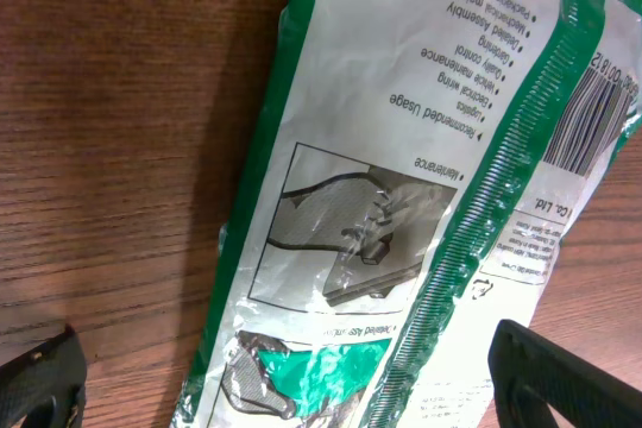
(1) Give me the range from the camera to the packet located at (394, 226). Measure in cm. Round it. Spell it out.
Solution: Ten centimetres
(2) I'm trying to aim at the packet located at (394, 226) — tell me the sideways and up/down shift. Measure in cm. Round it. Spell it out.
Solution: Right: three centimetres, up: three centimetres
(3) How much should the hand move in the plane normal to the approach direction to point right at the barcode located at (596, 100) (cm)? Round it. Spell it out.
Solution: Right: nine centimetres, up: five centimetres
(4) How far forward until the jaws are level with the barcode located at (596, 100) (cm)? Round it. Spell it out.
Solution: Four centimetres
